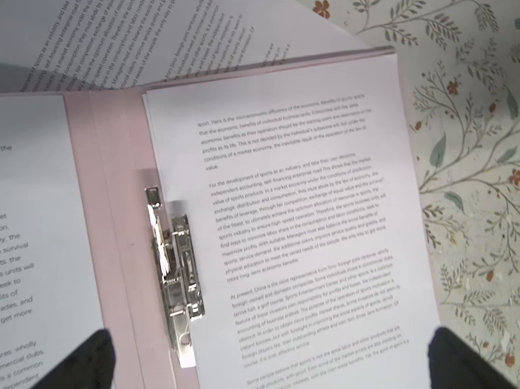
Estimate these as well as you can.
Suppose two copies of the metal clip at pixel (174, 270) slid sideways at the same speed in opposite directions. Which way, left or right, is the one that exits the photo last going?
Right.
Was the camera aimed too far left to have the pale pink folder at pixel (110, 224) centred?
No.
